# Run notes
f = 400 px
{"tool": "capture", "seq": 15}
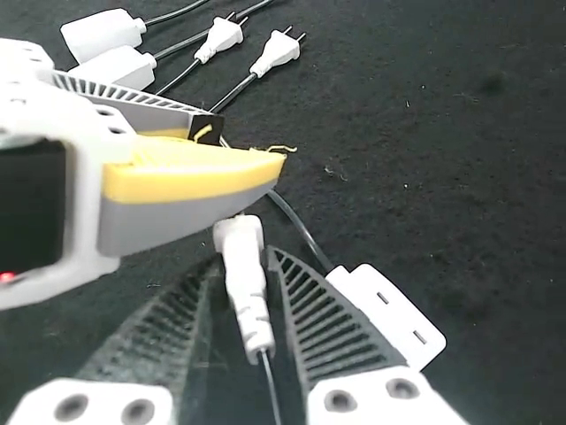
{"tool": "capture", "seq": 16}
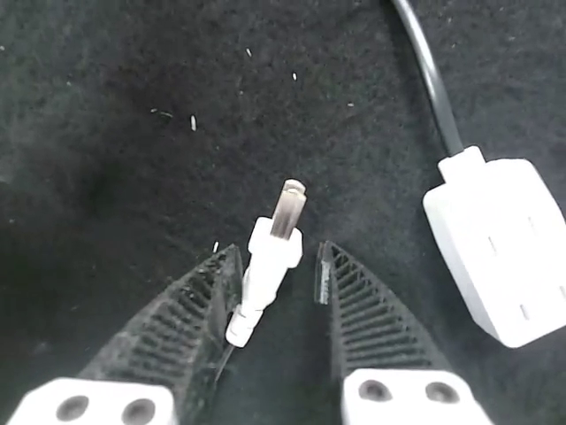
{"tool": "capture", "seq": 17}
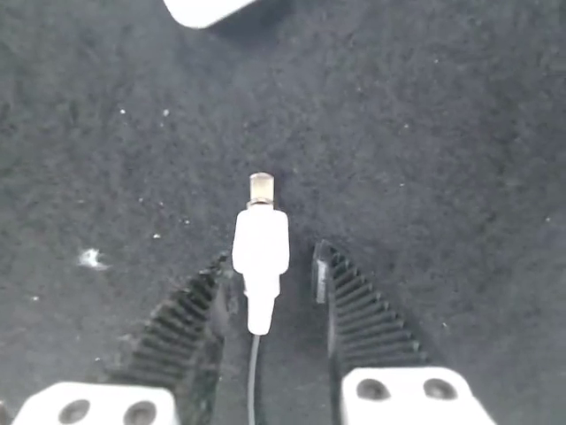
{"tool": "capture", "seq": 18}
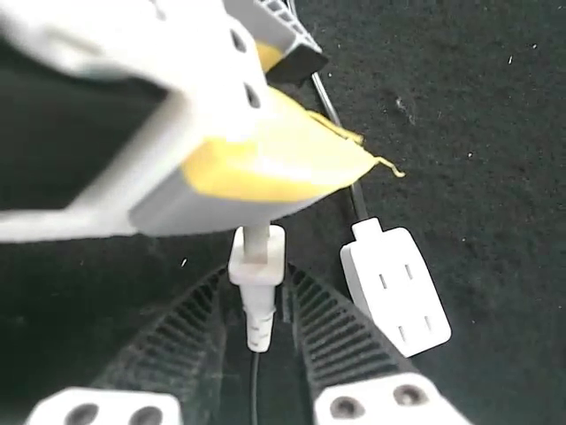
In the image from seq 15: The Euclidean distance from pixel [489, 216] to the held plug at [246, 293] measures 161 mm.
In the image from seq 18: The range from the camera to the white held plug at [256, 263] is 113 mm.
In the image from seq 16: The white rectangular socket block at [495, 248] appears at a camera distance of 110 mm.
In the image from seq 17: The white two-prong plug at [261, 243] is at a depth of 110 mm.
